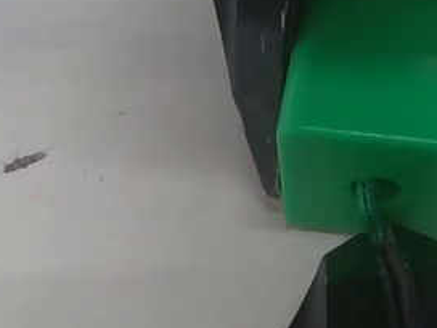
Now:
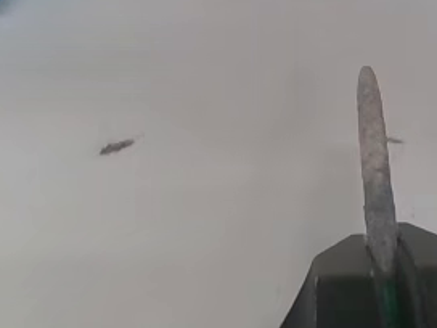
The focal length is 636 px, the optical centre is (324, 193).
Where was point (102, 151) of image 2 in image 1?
[6, 168]
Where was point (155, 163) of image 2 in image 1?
[69, 182]
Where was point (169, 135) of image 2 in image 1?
[89, 146]
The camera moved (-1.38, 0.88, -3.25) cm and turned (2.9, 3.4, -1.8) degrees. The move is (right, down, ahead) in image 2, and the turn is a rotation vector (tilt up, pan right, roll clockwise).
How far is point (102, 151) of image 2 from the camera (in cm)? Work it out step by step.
Same point in image 1: (6, 168)
Lens distortion: small
With the camera's turn undone = (6, 168) rotated by (-2.9, -3.4, 1.8) degrees = (-42, 189)
Parallax in x = -42 - 102 = -144 px
Pixels from centre = -42 - 324 = -366 px
Depth = (focal length * move right - pixels from centre * move ahead) / parallax = (636 * (-1.38) - (-366) * (-3.25)) / (-144) = (-877.68 - 1189.5) / (-144) = -2067.18 / (-144) = 14.4 cm
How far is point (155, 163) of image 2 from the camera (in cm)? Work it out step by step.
Same point in image 1: (69, 182)
Lens distortion: small
With the camera's turn undone = (69, 182) rotated by (-2.9, -3.4, 1.8) degrees = (24, 206)
Parallax in x = 24 - 155 = -131 px
Pixels from centre = 24 - 324 = -300 px
Depth = (focal length * move right - pixels from centre * move ahead) / parallax = (636 * (-1.38) - (-300) * (-3.25)) / (-131) = (-877.68 - 975) / (-131) = -1852.68 / (-131) = 14.1 cm
